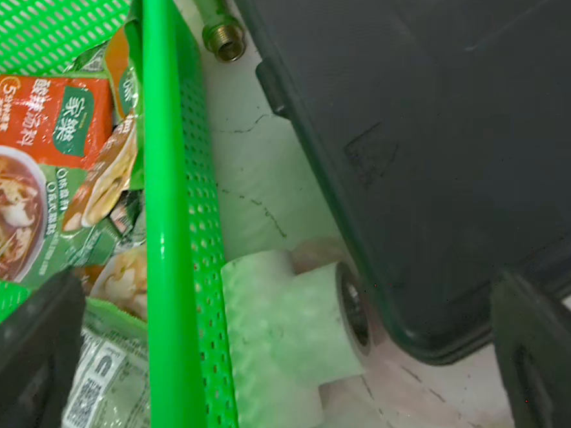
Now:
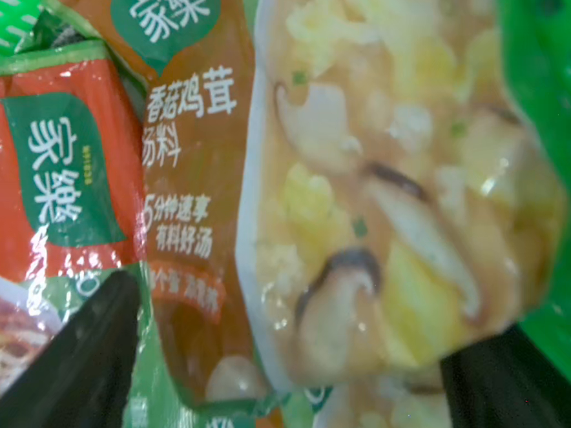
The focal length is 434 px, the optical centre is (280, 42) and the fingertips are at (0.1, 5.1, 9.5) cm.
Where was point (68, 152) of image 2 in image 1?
[78, 112]
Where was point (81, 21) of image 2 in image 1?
[104, 64]
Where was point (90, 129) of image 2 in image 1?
[90, 106]
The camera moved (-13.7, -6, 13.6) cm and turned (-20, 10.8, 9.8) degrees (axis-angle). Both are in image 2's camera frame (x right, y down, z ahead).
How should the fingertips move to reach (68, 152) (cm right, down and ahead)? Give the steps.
In image 1: (78, 112)
Lens distortion: small
Corrected for the turn = (78, 112) rotated by (20, -10.8, -9.8) degrees = (-26, 3)
Disparity in y = 3 - 152 = -149 px
Pixels from centre = 3 - 42 = -39 px
Depth = (focal length · move down - pixels from centre · move ahead) / disparity = (434 · (-6) - (-39) · 13.6) / (-149) = (-2604 - (-530.4)) / (-149) = -2073.6 / (-149) = 13.9 cm
Right of the camera ≈ -6.8 cm
Down from the camera ≈ 3.3 cm
Offset = (right, down, depth) - fingertips = (-6.8, 3.3, 13.9) - (0.1, 5.1, 9.5) = (-6.9, -1.8, 4.4) cm
If I closed now, would that point be between the fingertips? no
